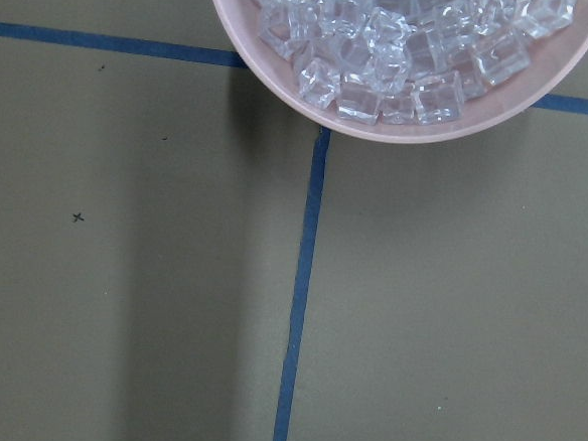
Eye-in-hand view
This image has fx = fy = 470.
Give me the range from the camera to the surface at x=376, y=429.
346mm
Are the camera and the surface at x=214, y=56 more than 700mm apart? Yes or no?
no
Quick one: depth of the surface at x=558, y=423?
338mm
Estimate the distance from the camera to the surface at x=522, y=40.
250mm
the depth at the surface at x=327, y=183?
327mm
Guess how far the surface at x=513, y=417 is from the lens.
340mm
